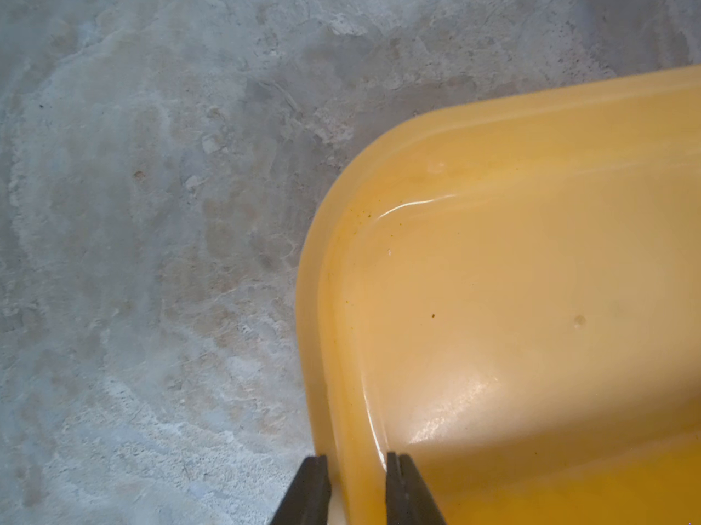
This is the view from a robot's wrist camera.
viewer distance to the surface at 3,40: 13.9 cm
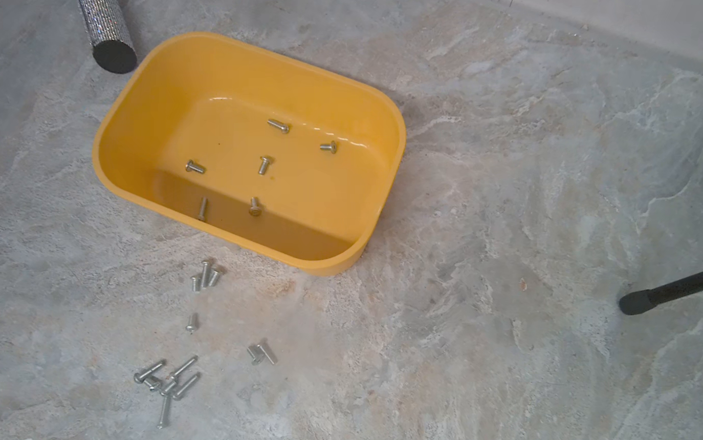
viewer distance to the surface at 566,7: 43.0 cm
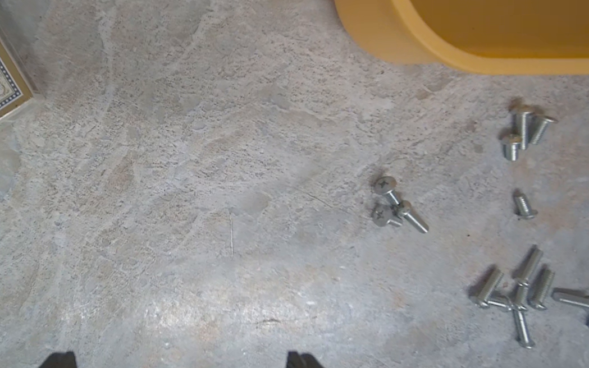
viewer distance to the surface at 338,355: 24.4 cm
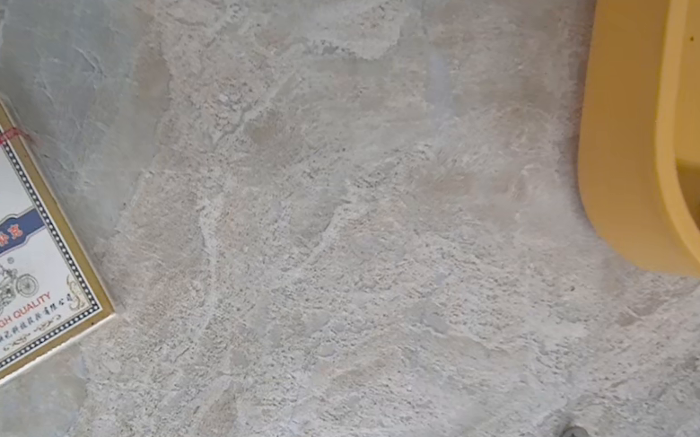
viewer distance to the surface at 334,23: 24.1 cm
